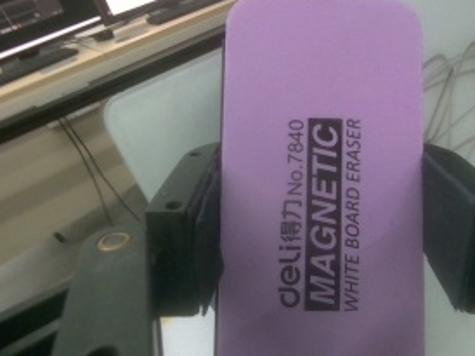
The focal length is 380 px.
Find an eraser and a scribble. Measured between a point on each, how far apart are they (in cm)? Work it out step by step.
Eraser: pixel (323, 280), depth ≈ 8.0 cm
Scribble: pixel (468, 80), depth ≈ 17.7 cm
Gap in the image plane ≈ 10.0 cm
Depth gap = 17.7 - 8.0 = 9.7 cm
Distance = sqrt(gap in the image plane^2 + depth gap^2) = sqrt(10.0^2 + 9.7^2) = 13.9 cm
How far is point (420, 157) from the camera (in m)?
0.083
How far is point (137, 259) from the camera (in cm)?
6.1
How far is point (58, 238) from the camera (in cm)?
176.8
